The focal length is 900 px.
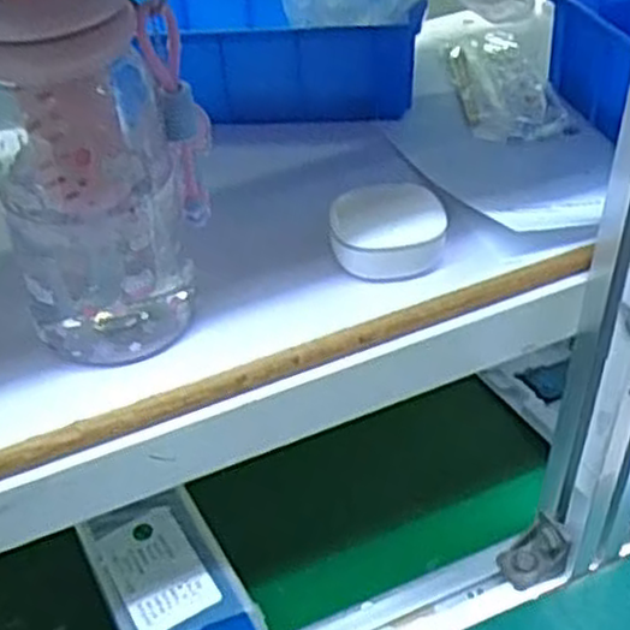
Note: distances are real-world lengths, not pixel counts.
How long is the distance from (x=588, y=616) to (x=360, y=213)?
297mm

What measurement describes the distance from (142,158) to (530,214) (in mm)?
207

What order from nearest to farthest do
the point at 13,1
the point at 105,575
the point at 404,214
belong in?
the point at 13,1
the point at 404,214
the point at 105,575

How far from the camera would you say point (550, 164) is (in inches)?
20.75

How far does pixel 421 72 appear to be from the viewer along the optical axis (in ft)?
2.085

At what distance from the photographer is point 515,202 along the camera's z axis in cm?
48.6

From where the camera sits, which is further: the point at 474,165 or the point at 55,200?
the point at 474,165

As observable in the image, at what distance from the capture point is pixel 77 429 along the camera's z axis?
381mm

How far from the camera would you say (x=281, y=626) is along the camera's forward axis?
1.851 ft

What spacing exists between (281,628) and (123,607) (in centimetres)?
10.8

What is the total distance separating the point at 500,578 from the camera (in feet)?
1.919

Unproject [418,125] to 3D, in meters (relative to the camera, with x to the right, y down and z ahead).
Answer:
(0.066, -0.121, 0.580)

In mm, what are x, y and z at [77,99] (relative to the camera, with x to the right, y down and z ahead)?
(-95, -86, 356)

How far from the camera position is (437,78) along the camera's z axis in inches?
24.70

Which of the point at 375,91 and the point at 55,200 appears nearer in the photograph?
the point at 55,200

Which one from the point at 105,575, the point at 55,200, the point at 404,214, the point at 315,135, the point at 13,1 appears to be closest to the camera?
the point at 13,1

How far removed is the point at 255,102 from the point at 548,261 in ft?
0.763

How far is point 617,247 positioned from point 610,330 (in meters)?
0.046

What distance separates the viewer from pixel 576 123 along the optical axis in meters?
0.563

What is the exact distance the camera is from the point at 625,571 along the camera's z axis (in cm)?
58.6

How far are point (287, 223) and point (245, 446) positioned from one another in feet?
0.450

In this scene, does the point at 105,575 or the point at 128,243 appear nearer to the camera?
the point at 128,243

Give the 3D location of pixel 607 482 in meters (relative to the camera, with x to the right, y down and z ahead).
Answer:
(0.168, 0.097, 0.525)
